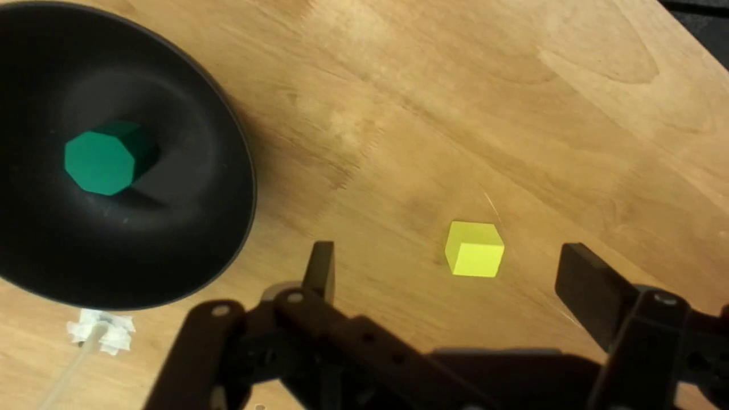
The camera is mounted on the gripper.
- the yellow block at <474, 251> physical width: 4 centimetres
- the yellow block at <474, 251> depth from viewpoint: 31 centimetres
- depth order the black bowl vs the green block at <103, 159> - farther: the black bowl
